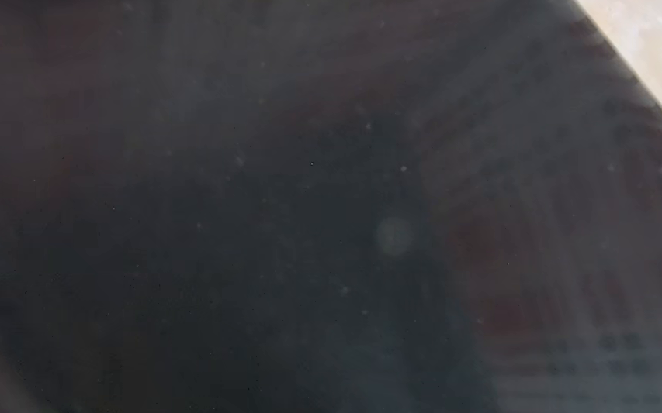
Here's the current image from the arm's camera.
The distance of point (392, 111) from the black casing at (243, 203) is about 4.5 centimeters.
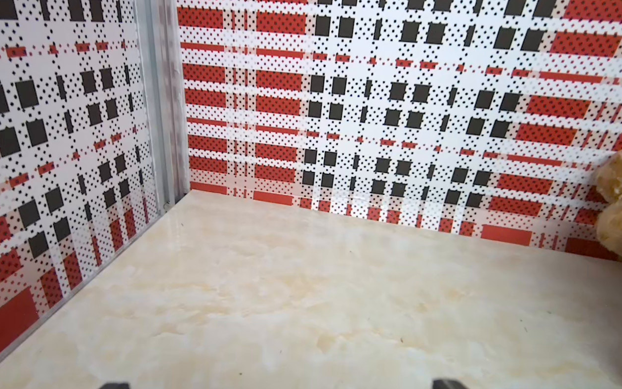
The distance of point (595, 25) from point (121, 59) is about 55.7 centimeters.
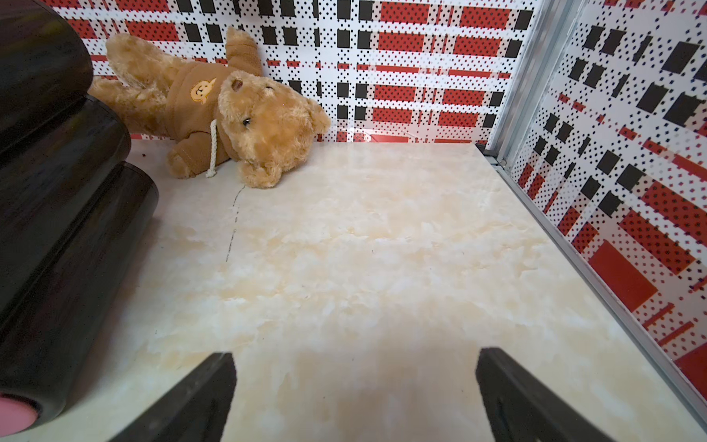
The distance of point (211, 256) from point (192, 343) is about 8.6 centimeters.
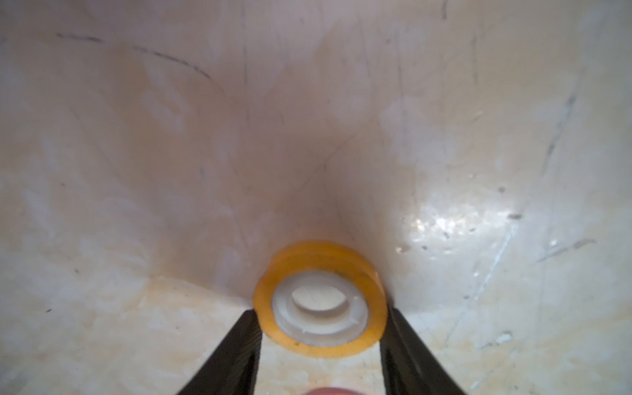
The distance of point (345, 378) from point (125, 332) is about 12.2 centimeters.
